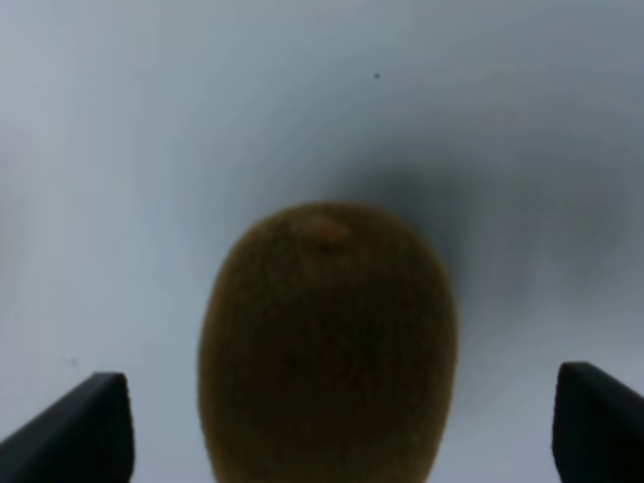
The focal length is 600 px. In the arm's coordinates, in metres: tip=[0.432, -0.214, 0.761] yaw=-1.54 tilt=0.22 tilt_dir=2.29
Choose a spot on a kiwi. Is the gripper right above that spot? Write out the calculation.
Kiwi: pixel (327, 343)
Spot straight below the gripper: (343, 401)
Offset right in the image ≈ -0.004 m
Offset up in the image ≈ 0.012 m
Image right, in the arm's axes = (cos(yaw), sin(yaw)) = (cos(-1.54), sin(-1.54)) = (0.031, -1.000)
Image up, in the arm's axes = (-sin(yaw), cos(yaw)) = (1.000, 0.031)
Move = offset right × image right + offset up × image up = -0.004 × (0.031, -1.000) + 0.012 × (1.000, 0.031) = (0.012, 0.004) m
Goal = tip + move = (0.432, -0.214) + (0.012, 0.004) = (0.444, -0.210) m
Length of the move = √(0.012² + 0.004²) = 0.013 m
Lined up (within 0.02 m)? 0.013 < 0.02, so yes
